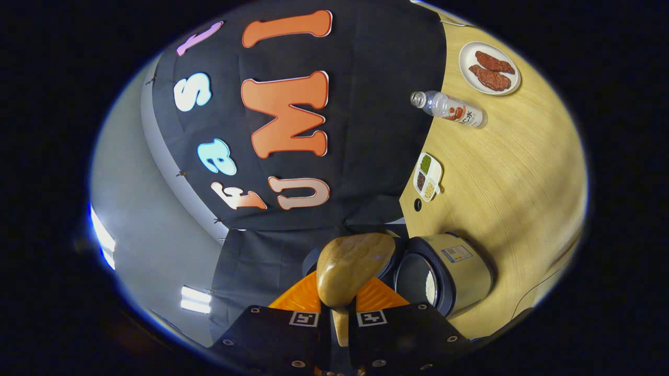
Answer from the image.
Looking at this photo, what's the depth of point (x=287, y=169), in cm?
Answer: About 67cm
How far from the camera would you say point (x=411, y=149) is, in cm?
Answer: About 61cm
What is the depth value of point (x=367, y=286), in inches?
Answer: About 4in
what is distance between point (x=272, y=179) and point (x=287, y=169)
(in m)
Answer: About 0.09m
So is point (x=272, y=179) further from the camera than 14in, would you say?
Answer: Yep
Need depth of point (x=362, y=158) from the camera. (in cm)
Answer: About 66cm
